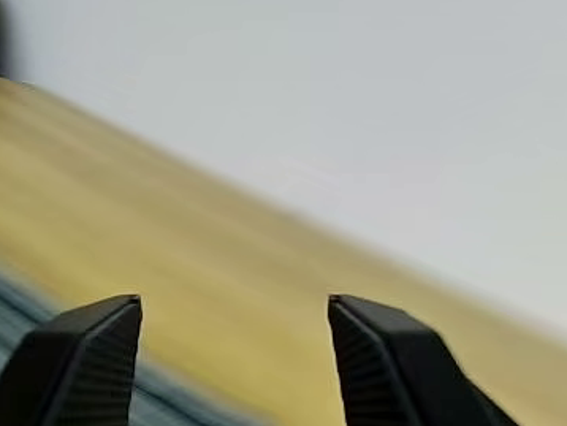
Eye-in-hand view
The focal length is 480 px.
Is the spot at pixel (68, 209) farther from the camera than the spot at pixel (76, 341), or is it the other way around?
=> Given the spot at pixel (68, 209) and the spot at pixel (76, 341), the farther one from the lens is the spot at pixel (68, 209).
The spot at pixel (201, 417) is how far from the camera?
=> The z-distance from the camera to the spot at pixel (201, 417) is 26.9 centimeters.
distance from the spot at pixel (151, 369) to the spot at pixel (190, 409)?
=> The direct distance between the spot at pixel (151, 369) and the spot at pixel (190, 409) works out to 4.0 centimeters.
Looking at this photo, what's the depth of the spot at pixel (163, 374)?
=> The spot at pixel (163, 374) sits 29.4 centimeters from the camera.
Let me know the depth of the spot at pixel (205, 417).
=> The depth at the spot at pixel (205, 417) is 26.9 centimeters.
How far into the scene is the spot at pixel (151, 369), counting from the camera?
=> The distance between the lens and the spot at pixel (151, 369) is 29.3 centimeters.
